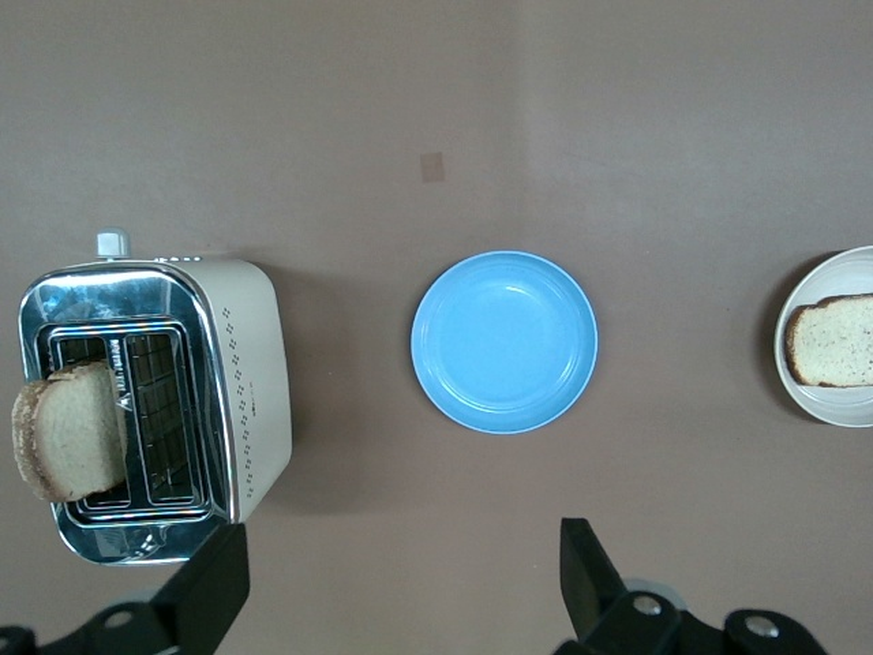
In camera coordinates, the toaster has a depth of 473 mm.
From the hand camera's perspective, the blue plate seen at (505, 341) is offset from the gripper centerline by 16 mm up.
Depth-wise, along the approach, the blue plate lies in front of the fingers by 420 mm.
